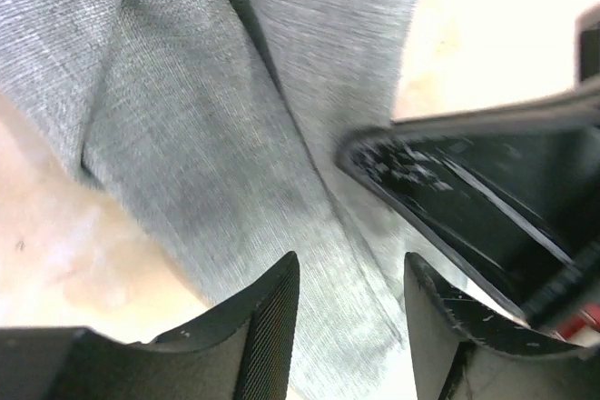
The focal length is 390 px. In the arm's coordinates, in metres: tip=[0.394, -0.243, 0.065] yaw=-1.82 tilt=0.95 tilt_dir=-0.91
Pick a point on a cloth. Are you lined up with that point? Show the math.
Cloth: at (194, 95)
Going straight down, the gripper lands at: (285, 239)
Offset right in the image ≈ -0.039 m
Offset up in the image ≈ 0.062 m
Image right, in the arm's axes = (cos(yaw), sin(yaw)) = (cos(-1.82), sin(-1.82)) = (-0.247, -0.969)
Image up, in the arm's axes = (-sin(yaw), cos(yaw)) = (0.969, -0.247)
Move = offset right * image right + offset up * image up = -0.039 * (-0.247, -0.969) + 0.062 * (0.969, -0.247) = (0.070, 0.022) m
Goal = tip + move = (0.394, -0.243) + (0.070, 0.022) = (0.464, -0.221) m
Distance to move = sqrt(0.070^2 + 0.022^2) = 0.073 m
Lined up (within 0.02 m)? 0.073 >= 0.02, so no
